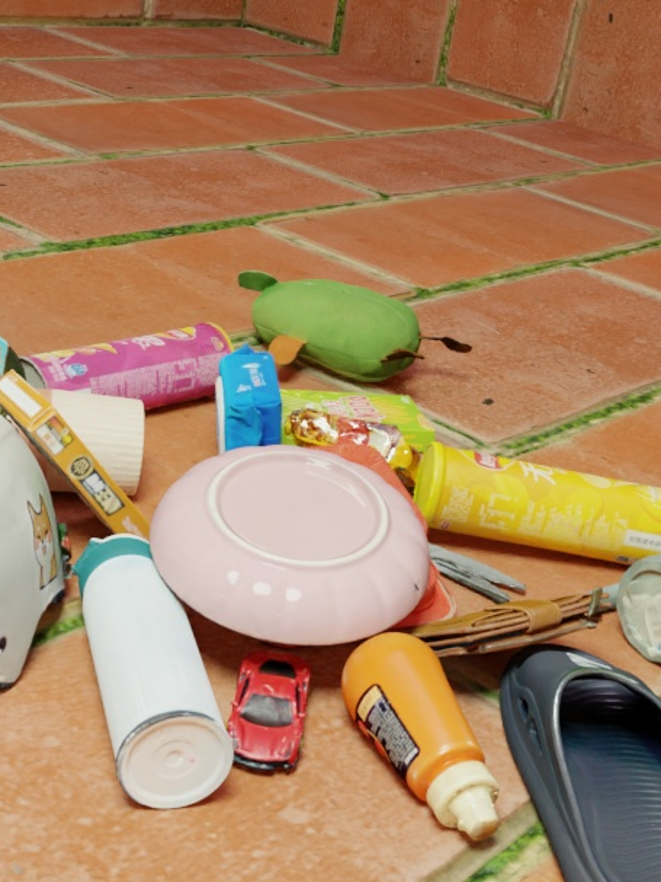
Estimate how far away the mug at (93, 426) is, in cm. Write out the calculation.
Edge pixels: (37, 451), (144, 451)
True size across the line of sight ≈ 8.7 cm
Apparent size = 144 − 37 = 107 px
Focal length ≈ 1330 px
Depth = focal length × true size / apparent size = 1330 × 8.7 / 107 = 108.1 cm
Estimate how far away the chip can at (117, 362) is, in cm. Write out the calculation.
Edge pixels: (44, 383), (232, 348)
True size across the line of sight ≈ 17.5 cm
Apparent size = √((232 − 44)² + (383 − 348)²) = 191 px
Depth = focal length × true size / apparent size = 1330 × 17.5 / 191 = 121.9 cm
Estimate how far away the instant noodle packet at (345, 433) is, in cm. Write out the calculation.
Edge pixels: (290, 412), (417, 464)
True size across the line of sight ≈ 11.7 cm
Apparent size = √((417 − 290)² + (464 − 412)²) = 137 px
Depth = focal length × true size / apparent size = 1330 × 11.7 / 137 = 113.6 cm
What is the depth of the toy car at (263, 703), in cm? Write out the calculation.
Edge pixels: (275, 650), (257, 770)
True size across the line of sight ≈ 7.7 cm
Apparent size = √((275 − 257)² + (770 − 650)²) = 121 px
Depth = focal length × true size / apparent size = 1330 × 7.7 / 121 = 84.6 cm
